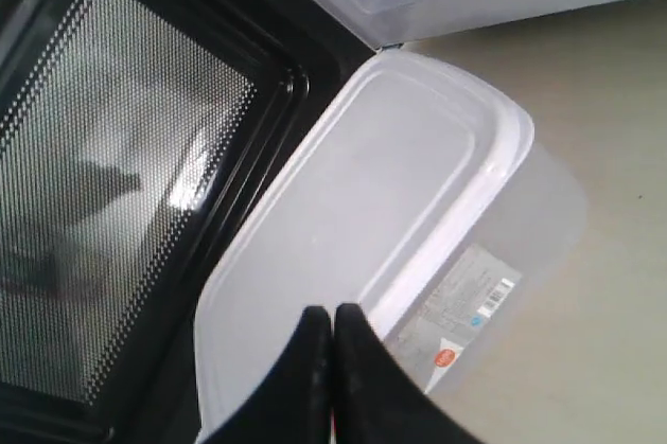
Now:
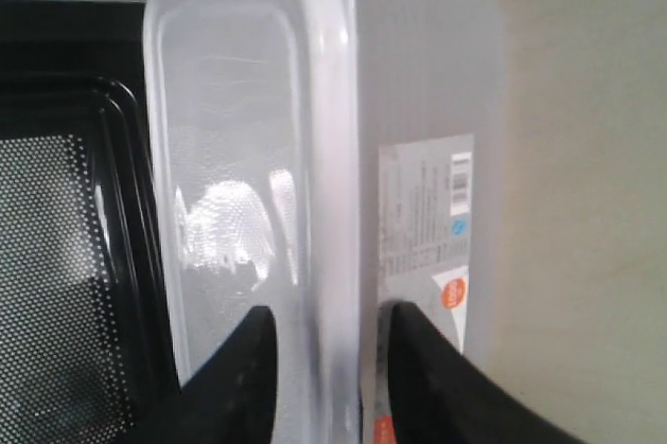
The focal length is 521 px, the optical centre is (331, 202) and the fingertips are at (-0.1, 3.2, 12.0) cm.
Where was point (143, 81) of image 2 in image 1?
[334, 94]
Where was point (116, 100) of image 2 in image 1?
[294, 84]
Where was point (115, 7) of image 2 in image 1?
[344, 32]
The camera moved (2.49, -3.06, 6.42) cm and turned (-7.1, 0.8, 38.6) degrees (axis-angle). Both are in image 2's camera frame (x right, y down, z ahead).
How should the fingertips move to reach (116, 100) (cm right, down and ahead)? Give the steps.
Match in image 1: (294, 84)
Lens distortion: small
With the camera's turn undone = (294, 84) rotated by (7.1, -0.8, -38.6) degrees = (197, 72)
Disparity in x = 197 − 116 = 81 px
Pixels from centre = 197 − 331 = -134 px
Depth = (focal length × move right − pixels from centre × move ahead) / disparity = (521 × 2.49 − (-134) × 6.42) / 81 = (1297.29 − (-860.28)) / 81 = 2157.57 / 81 = 26.6 cm
Right of the camera = (x − centre x) × depth / focal length = (116 − 331) × 26.6 / 521 = -11.0 cm
Down from the camera = (y − centre y) × depth / focal length = (100 − 202) × 26.6 / 521 = -5.2 cm
Offset = (right, down, depth) − fingertips = (-11.0, -5.2, 26.6) − (-0.1, 3.2, 12.0) = (-10.9, -8.4, 14.6) cm
Between the fingers? no
